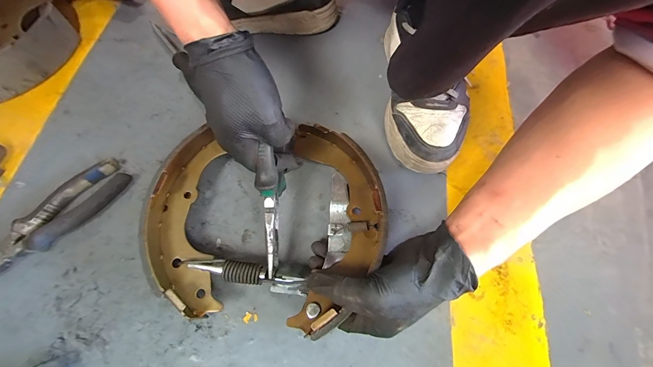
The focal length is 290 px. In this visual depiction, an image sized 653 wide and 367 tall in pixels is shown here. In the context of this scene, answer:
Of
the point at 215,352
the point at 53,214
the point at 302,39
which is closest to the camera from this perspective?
the point at 215,352

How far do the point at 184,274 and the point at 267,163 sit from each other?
14.7 centimetres

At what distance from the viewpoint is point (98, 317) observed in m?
0.31

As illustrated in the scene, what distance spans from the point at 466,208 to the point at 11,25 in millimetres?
674

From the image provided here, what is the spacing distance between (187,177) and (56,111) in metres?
0.24

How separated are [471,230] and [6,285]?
48.9cm

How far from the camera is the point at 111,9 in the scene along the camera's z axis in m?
0.49

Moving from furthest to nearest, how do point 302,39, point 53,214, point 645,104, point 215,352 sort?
point 302,39, point 53,214, point 215,352, point 645,104

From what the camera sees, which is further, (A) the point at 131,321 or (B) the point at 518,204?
(A) the point at 131,321

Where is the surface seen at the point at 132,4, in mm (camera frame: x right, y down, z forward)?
(-333, -308, 498)

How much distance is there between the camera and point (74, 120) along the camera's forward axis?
406mm

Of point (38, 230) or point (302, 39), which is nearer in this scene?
point (38, 230)

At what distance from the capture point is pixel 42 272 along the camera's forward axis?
0.33 m

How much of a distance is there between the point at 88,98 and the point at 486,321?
60.4 cm

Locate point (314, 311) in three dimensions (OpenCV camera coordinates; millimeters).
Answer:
(-12, 123, 279)

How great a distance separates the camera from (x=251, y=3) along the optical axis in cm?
42.5

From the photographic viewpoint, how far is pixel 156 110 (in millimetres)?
419

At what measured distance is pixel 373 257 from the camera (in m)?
0.30

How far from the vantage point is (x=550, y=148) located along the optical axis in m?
0.24

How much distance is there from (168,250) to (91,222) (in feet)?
0.40

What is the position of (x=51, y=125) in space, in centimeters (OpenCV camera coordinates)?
(-37.8, -8.0, 39.8)

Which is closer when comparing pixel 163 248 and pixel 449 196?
pixel 163 248

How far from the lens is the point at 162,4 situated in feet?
0.67
